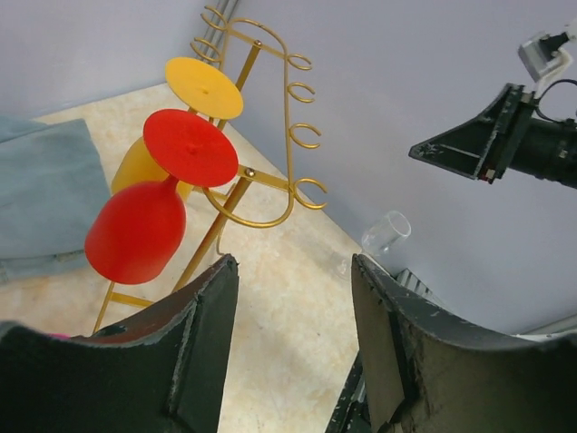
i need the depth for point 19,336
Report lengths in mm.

Maybe 37 mm.

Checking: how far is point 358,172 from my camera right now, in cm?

Depth: 83.3 cm.

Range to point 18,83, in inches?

About 21.4 in from the camera.

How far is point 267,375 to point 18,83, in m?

Close to 0.593 m.

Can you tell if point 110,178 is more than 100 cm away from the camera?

Nope

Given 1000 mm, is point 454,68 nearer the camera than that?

Yep

